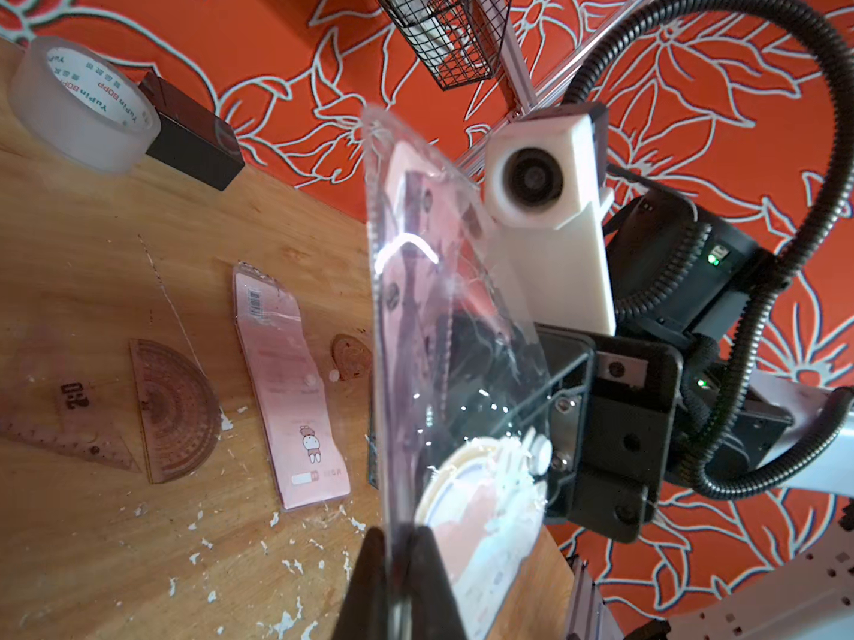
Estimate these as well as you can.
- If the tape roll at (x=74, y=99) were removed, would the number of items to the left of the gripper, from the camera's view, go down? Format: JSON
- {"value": "yes"}
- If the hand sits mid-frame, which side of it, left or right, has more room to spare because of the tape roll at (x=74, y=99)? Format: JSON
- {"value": "right"}
